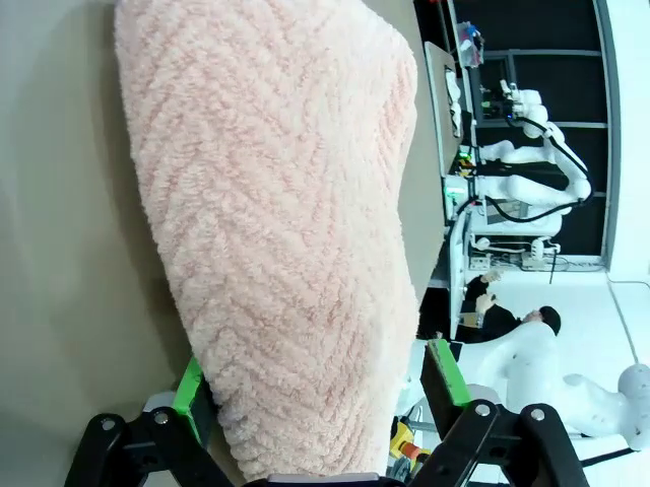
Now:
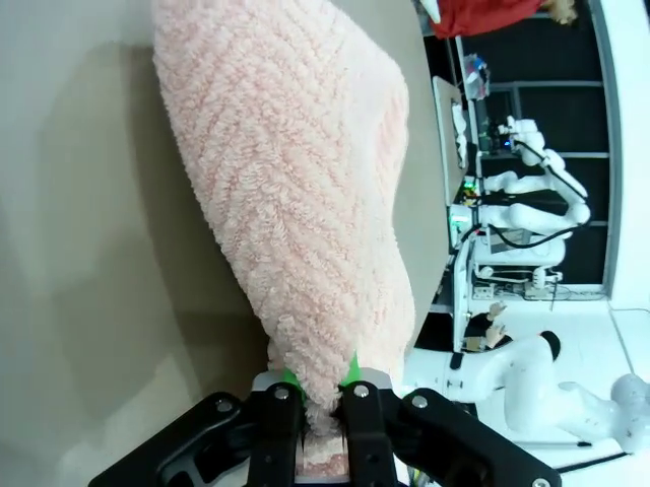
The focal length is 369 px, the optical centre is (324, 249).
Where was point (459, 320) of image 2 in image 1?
[456, 294]
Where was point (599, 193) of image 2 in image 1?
[598, 163]
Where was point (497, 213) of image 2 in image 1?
[494, 185]
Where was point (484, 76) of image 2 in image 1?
[479, 43]
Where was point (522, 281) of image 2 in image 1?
[519, 251]
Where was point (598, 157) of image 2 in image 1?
[596, 127]
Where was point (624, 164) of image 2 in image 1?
[621, 136]
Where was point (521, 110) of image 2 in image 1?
[516, 78]
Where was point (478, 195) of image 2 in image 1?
[474, 164]
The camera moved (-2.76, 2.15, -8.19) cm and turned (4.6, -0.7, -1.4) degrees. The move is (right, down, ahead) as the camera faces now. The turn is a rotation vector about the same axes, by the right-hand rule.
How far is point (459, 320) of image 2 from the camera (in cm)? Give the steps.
Match in image 1: (456, 294)
Lens distortion: too large to triangulate
Depth by eye ~ 186.8 cm
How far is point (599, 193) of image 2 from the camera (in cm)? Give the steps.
Match in image 1: (598, 163)
Lens distortion: too large to triangulate
Depth by eye ~ 354.4 cm
